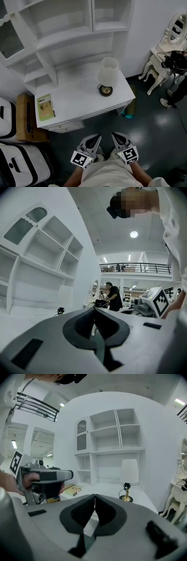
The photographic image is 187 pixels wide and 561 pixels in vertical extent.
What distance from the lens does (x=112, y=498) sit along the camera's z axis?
0.084 meters

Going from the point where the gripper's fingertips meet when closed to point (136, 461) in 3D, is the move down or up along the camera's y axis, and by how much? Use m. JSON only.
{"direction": "up", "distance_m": 0.100}

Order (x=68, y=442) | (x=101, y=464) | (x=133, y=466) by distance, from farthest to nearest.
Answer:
(x=68, y=442), (x=101, y=464), (x=133, y=466)

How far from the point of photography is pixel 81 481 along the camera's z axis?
1.021 metres

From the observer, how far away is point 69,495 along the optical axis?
1.955 ft

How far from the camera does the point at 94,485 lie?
0.856 meters

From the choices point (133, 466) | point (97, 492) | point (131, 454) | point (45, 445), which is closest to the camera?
point (133, 466)

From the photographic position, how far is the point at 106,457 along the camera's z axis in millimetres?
929

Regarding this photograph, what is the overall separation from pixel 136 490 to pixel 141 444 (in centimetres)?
60.3

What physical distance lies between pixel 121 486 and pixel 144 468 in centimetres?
40.2

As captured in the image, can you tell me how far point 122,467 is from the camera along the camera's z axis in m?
0.425

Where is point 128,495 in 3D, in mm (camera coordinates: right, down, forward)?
(323, 264, 429)

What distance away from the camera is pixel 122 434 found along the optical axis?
0.767 meters

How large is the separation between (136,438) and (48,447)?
4.745m

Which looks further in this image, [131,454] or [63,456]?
[63,456]

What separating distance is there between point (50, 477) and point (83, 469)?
2.598ft

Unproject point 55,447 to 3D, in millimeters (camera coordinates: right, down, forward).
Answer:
(-1283, -684, 1602)

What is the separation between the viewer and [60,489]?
0.476 feet

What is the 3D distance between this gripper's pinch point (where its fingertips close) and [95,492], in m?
0.624

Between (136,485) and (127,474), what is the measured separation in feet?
1.874

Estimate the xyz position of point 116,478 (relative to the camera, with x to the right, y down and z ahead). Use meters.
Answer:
(0.380, 0.189, 0.885)

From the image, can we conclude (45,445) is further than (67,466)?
Yes

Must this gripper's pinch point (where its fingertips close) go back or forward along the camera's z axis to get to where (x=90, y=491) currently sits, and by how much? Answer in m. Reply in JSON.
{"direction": "forward", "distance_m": 0.597}

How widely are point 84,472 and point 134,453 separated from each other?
960mm

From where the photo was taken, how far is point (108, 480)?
0.929 metres

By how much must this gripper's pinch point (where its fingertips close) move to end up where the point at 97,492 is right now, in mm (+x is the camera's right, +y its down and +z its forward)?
(57, 264, 543)

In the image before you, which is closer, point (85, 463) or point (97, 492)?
point (97, 492)
